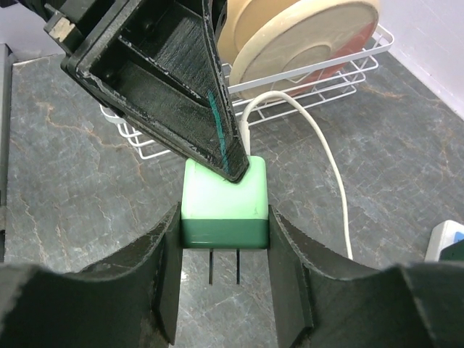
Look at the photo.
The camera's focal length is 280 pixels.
Query: In the left-right direction, how far is the power strip near (x=448, y=232) from the fingers? Round it. Say it as you would aloud.
Result: right by twenty-six centimetres
Query: Is the power strip near (x=448, y=232) beyond where the jaws end up after a 3.8 centimetres advance along their pointing direction?
Result: yes
